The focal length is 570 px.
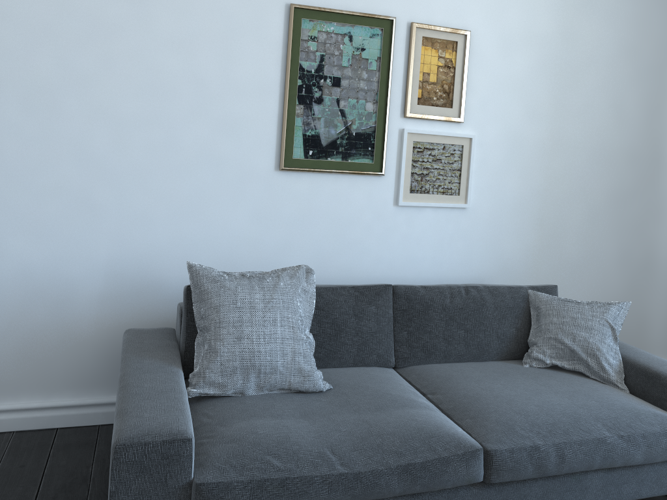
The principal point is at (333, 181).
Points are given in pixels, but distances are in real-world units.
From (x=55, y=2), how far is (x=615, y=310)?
2.88m

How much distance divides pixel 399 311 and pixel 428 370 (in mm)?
286

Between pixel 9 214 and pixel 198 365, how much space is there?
110 centimetres

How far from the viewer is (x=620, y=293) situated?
11.7 ft

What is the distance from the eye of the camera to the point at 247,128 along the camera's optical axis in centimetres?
277

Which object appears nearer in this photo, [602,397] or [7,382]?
[602,397]

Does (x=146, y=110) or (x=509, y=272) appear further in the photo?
(x=509, y=272)

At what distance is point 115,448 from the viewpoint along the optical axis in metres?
1.56

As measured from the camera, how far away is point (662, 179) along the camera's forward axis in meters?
3.61

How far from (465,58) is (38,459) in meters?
2.72

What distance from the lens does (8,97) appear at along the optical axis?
96.3 inches

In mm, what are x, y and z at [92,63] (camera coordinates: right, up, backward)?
(-1066, 524, -2541)

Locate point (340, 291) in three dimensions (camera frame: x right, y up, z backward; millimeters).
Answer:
(31, -499, -2593)

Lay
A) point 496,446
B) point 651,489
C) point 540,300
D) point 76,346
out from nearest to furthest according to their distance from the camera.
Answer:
point 496,446 < point 651,489 < point 76,346 < point 540,300

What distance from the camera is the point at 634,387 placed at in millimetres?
2526

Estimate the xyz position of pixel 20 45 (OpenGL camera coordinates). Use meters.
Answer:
(-1.34, 0.58, -2.45)

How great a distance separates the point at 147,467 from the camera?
1588mm

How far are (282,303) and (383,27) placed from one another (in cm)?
152

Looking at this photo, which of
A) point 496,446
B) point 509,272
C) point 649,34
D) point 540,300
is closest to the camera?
point 496,446

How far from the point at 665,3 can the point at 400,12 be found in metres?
1.79

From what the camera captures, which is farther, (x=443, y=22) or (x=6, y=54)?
(x=443, y=22)

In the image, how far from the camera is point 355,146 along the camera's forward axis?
2.95 metres

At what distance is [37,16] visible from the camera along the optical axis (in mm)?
2460
